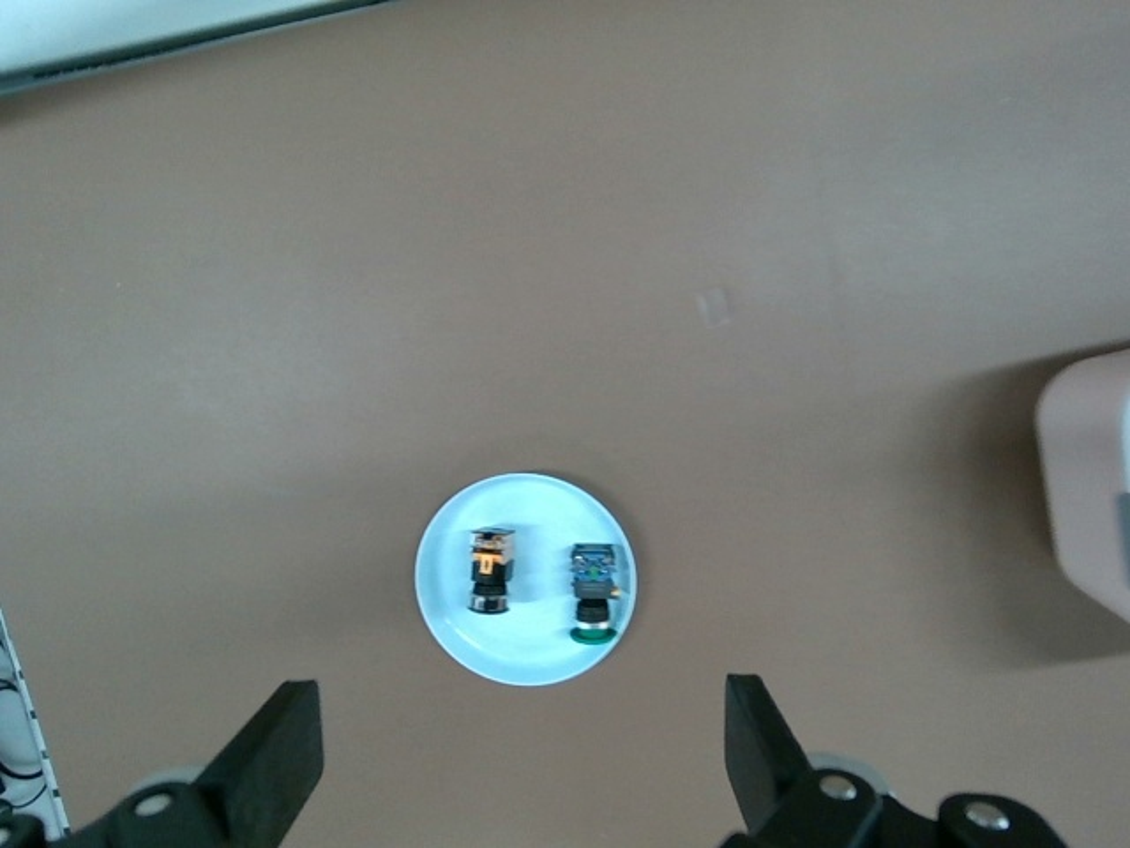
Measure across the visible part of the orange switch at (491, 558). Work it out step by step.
Real size ≈ 7.2 cm
Opposite edges: (489, 613), (493, 527)
Size in the image = √((493 - 489)² + (613 - 527)²) = 86 px
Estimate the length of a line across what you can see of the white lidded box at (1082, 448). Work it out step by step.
Real size ≈ 17.7 cm
Opposite edges: (1082, 361), (1082, 590)
Size in the image = 590 - 361 = 229 px
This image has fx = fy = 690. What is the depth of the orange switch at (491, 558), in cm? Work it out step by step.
Depth = focal length · real size / size in the image = 690 · 7.2 / 86 = 57.8 cm
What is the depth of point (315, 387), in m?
0.58
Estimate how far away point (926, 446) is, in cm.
55.3
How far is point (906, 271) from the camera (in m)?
0.54
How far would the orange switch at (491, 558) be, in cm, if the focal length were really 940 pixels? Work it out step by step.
Depth = focal length · real size / size in the image = 940 · 7.2 / 86 = 78.7 cm
